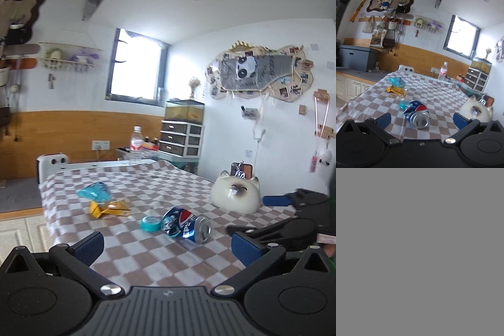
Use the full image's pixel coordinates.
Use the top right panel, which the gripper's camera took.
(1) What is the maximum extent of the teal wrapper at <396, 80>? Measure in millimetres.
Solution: about 105 mm
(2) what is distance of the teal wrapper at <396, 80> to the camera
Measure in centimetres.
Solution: about 48.5 cm
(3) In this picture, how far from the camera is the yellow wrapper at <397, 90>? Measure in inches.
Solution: about 17.4 in
